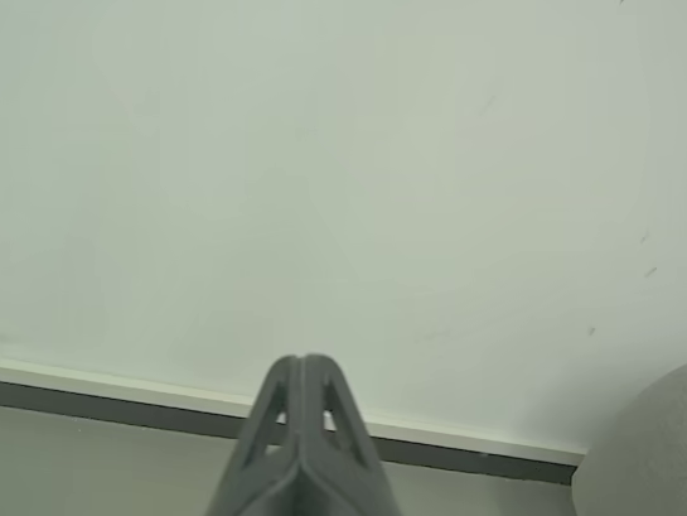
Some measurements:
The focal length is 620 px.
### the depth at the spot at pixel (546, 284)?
72.9 cm

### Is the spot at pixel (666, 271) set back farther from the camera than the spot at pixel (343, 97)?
Yes

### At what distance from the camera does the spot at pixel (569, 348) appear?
77.3 cm

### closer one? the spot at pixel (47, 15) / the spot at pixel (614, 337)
The spot at pixel (47, 15)

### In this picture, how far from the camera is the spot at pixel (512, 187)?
67.2 cm

